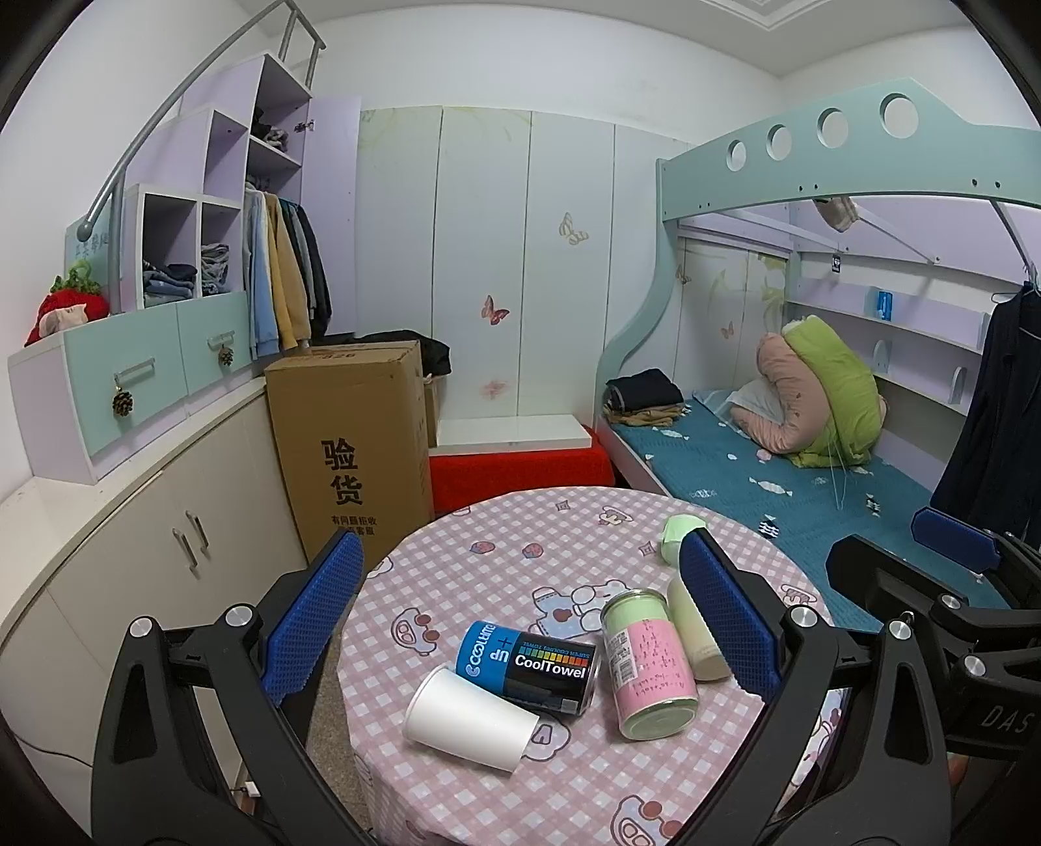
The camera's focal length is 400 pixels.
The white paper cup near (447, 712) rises 0.069 metres from the table.
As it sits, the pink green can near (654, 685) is 0.068 metres tall.
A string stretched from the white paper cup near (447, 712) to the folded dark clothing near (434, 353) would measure 1.434 metres.
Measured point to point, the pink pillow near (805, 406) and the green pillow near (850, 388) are 0.237 metres apart.
